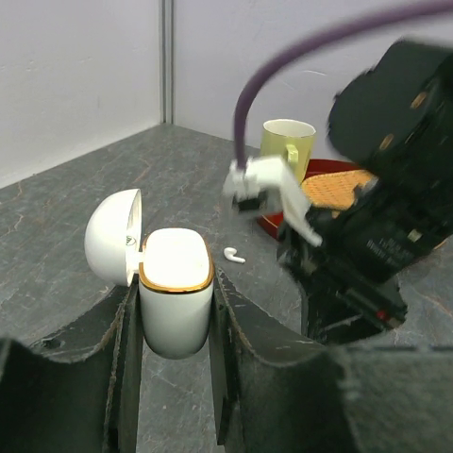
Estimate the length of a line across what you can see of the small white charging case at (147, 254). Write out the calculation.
Actual size: about 5.8 cm
Edges: (105, 198), (207, 333)
Size in pixels = sqrt((207 - 105)^2 + (333 - 198)^2) = 169 px
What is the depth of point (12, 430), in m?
0.036
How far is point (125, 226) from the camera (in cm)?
12.1
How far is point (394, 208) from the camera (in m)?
0.233
